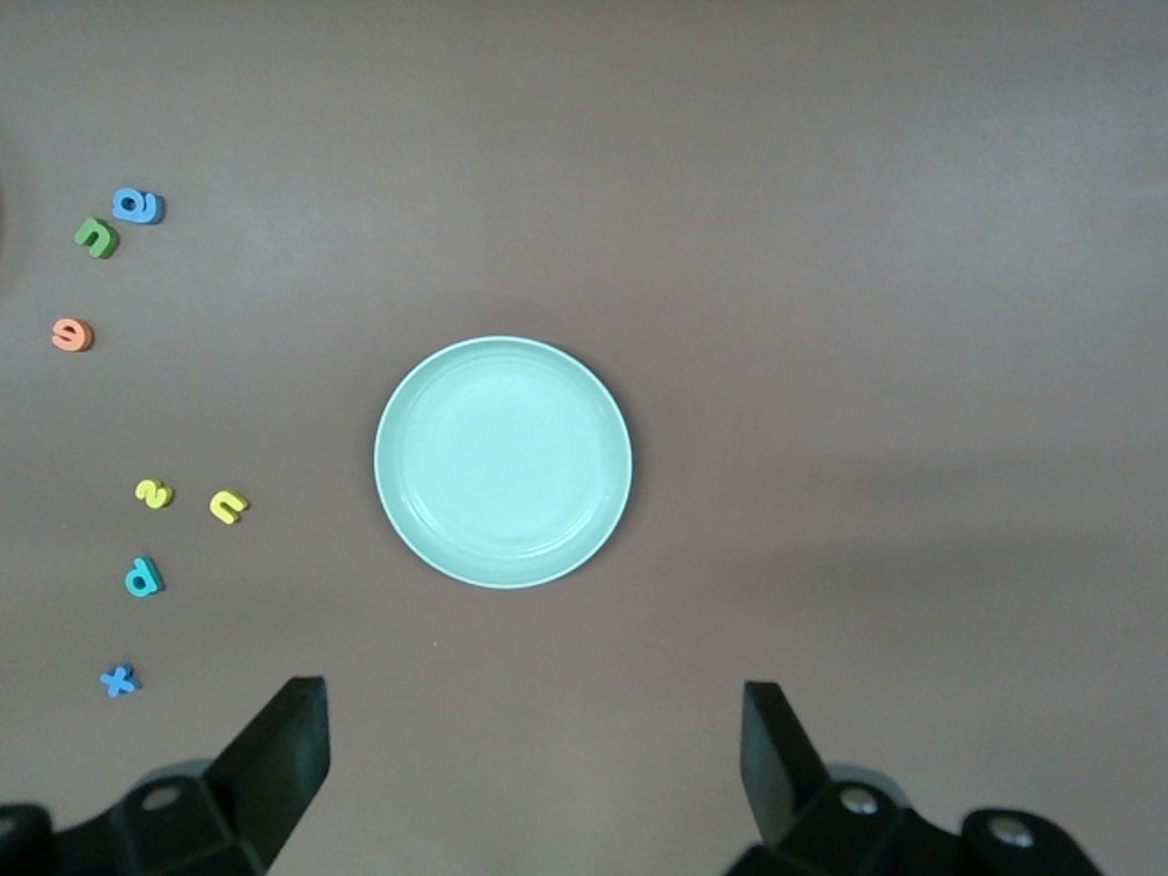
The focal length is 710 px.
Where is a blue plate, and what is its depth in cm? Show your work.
Pixel: (500, 451)
Edge pixels: (375, 461), (630, 461)
Apparent size = 630 - 375 = 255 px
Physical size: about 19.8 cm
Distance = focal length * physical size / apparent size = 710 * 19.8 / 255 = 55.1 cm
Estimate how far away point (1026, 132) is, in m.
0.52
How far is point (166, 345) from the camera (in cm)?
56.2
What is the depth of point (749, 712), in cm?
13.9
